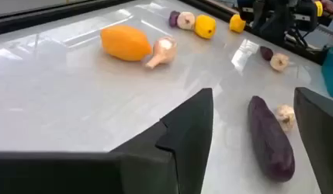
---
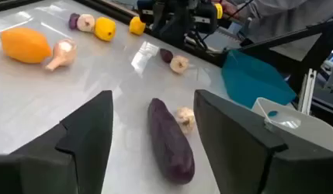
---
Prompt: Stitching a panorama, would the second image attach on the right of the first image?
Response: Yes

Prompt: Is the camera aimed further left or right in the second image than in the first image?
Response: Right

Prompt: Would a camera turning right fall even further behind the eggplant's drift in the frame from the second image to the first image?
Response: No

